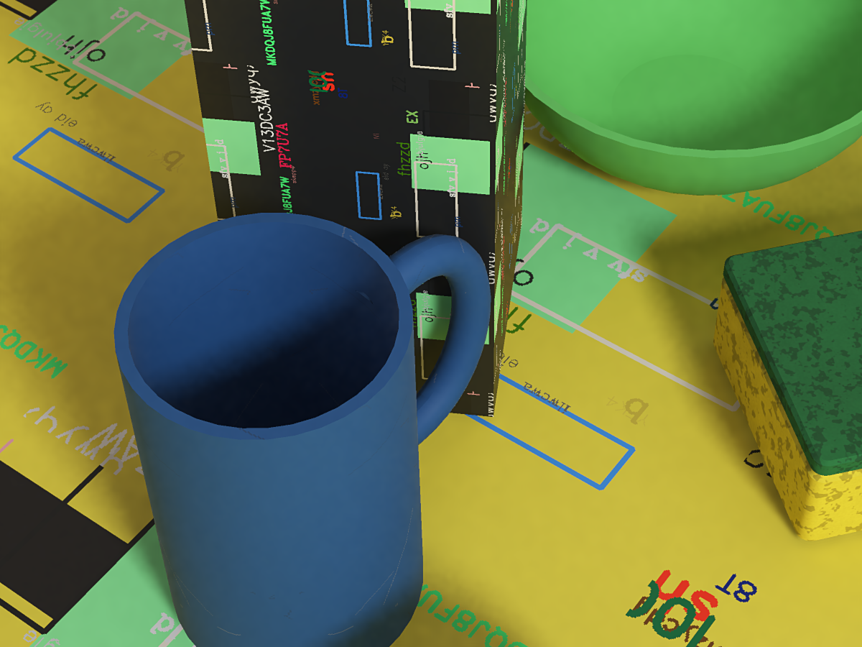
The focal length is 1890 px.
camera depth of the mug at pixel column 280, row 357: 470 mm
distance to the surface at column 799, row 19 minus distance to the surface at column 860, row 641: 131 mm
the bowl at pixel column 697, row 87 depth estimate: 602 mm
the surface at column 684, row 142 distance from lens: 586 mm
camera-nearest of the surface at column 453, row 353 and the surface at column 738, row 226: the surface at column 453, row 353
